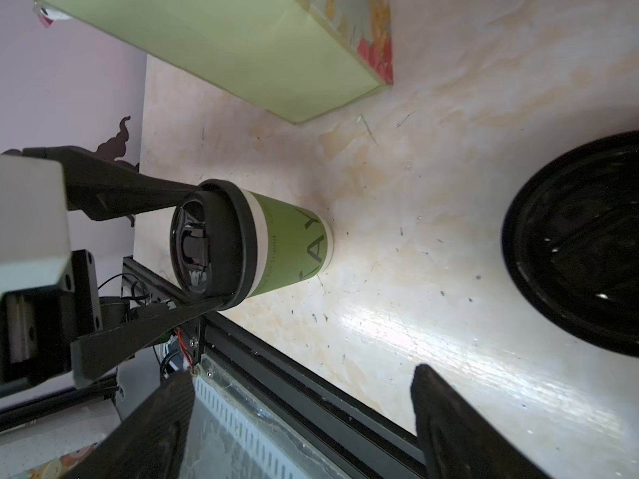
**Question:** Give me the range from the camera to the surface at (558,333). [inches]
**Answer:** around 6.6 inches

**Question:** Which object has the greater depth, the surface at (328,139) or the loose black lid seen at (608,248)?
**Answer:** the surface at (328,139)

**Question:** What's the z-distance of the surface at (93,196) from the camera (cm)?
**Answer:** around 15.2 centimeters

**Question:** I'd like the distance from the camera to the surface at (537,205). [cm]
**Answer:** around 14.7 centimeters

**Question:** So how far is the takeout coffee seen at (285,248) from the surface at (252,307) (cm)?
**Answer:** around 17.3 centimeters

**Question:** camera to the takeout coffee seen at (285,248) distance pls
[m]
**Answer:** around 0.195 meters

